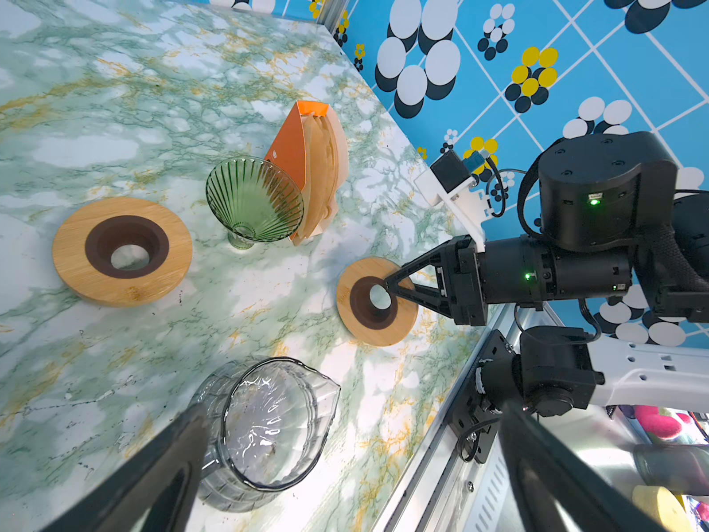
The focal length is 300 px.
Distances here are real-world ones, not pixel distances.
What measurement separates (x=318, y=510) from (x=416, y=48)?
759mm

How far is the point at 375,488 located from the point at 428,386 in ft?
0.439

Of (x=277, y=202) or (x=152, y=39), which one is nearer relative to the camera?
(x=277, y=202)

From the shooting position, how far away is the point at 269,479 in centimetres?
27.6

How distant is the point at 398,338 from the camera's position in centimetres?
34.7

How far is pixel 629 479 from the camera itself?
547mm

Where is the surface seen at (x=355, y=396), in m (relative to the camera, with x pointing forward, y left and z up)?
(0.350, -0.002, -0.137)

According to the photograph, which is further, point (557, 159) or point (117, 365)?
point (117, 365)

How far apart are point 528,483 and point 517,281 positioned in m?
0.202

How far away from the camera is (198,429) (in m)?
0.092

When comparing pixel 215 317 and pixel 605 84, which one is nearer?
pixel 215 317

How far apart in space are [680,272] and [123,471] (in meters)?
0.316

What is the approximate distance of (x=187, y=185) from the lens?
34.5 cm

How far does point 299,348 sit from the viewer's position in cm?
33.8

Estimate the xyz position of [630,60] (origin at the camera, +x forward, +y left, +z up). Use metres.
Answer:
(0.442, -0.427, 0.297)

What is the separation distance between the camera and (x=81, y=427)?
22.8 centimetres

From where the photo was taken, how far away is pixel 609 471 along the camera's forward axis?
0.529m

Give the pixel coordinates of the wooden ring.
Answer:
(388, 333)
